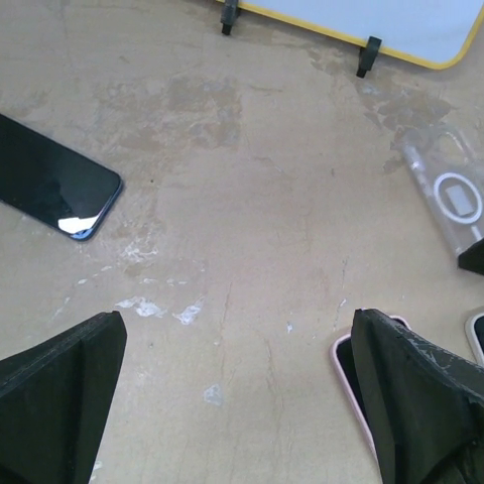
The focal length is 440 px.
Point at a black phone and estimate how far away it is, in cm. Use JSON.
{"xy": [16, 165], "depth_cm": 38.5}
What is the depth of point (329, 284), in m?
0.391
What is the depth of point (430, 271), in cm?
40.5
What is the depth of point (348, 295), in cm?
39.0
